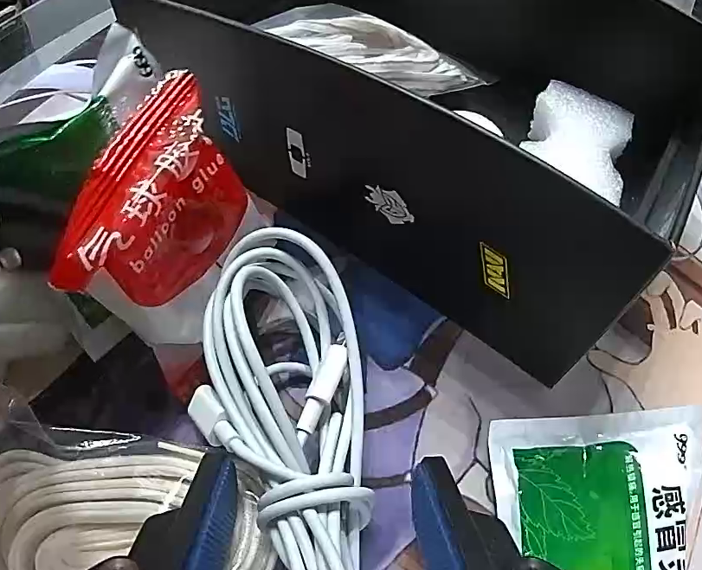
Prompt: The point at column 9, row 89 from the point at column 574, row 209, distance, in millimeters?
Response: About 343 mm.

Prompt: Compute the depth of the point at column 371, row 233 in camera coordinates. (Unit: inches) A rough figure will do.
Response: About 6 in.

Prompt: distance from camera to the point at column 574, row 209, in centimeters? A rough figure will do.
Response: About 10 cm.

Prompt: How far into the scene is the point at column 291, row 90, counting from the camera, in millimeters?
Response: About 128 mm.

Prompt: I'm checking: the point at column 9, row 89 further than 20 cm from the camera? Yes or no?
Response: Yes.

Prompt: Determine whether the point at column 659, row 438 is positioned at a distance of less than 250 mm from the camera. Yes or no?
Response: Yes.

